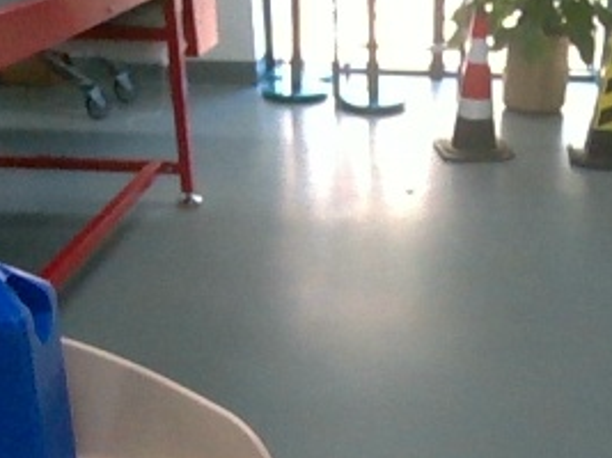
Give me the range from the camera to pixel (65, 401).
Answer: 36 cm
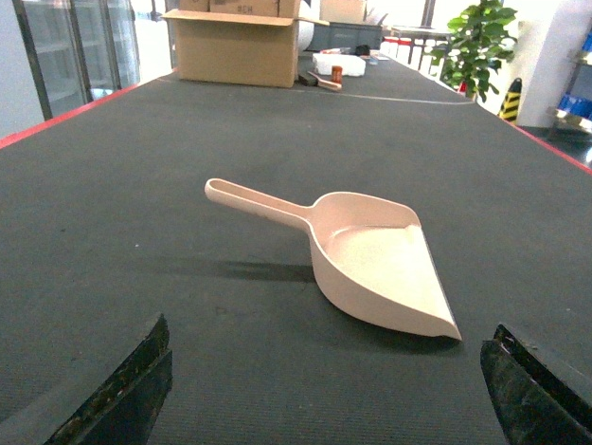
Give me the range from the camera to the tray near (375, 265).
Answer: 47 cm
